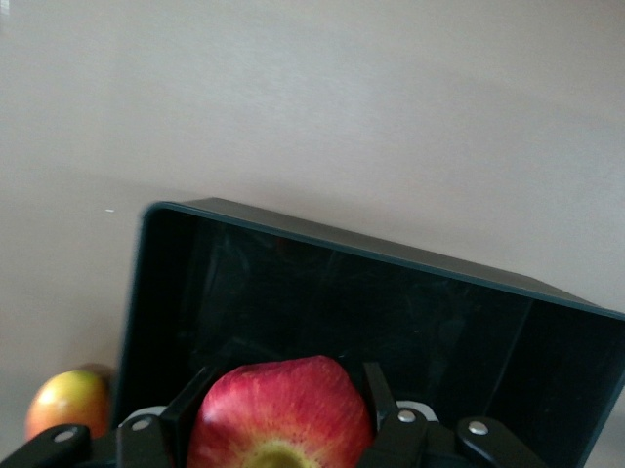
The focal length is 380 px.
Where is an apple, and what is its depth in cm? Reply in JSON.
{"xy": [278, 413], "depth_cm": 12.0}
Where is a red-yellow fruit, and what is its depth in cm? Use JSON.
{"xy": [66, 402], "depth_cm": 30.1}
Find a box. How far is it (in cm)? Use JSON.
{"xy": [342, 292], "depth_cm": 33.1}
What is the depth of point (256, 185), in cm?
31.0
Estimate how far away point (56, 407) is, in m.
0.299
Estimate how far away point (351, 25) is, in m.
0.284
